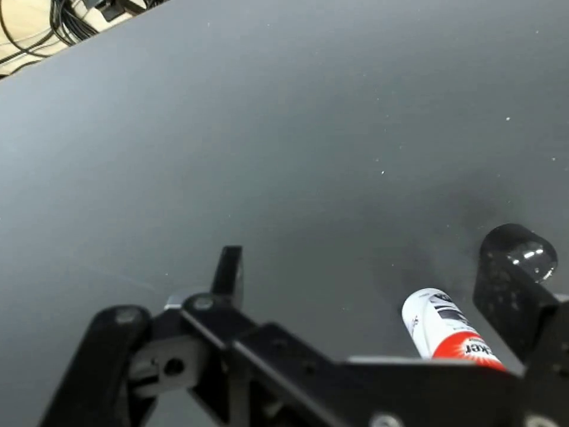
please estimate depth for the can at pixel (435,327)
15.0 in
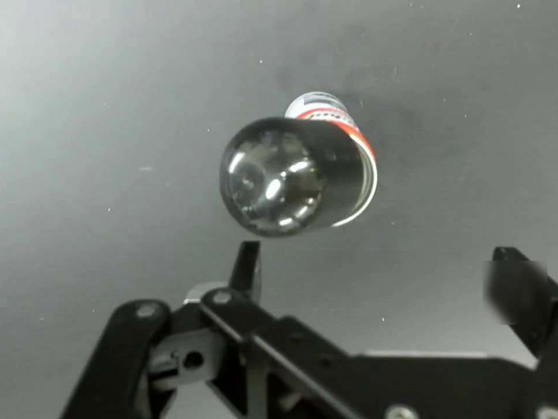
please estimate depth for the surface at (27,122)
13.9 in
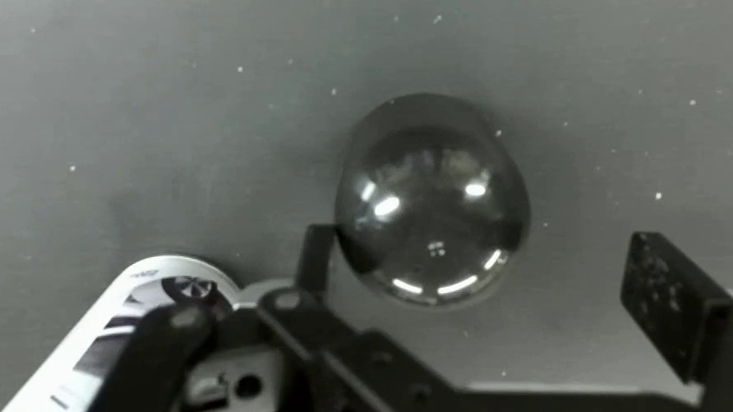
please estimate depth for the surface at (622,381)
8.8 in
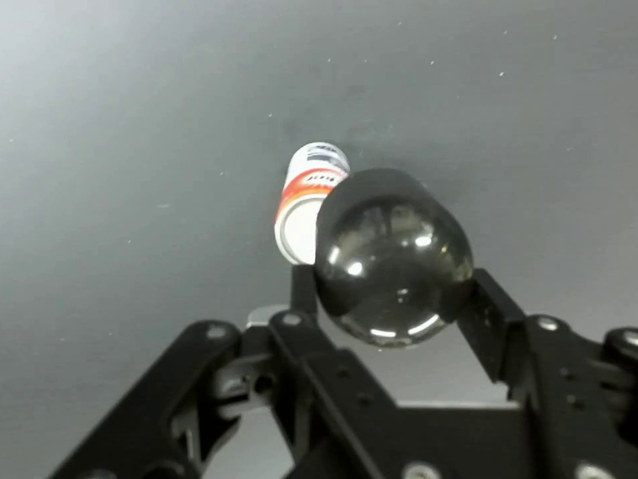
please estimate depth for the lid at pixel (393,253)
5.7 in
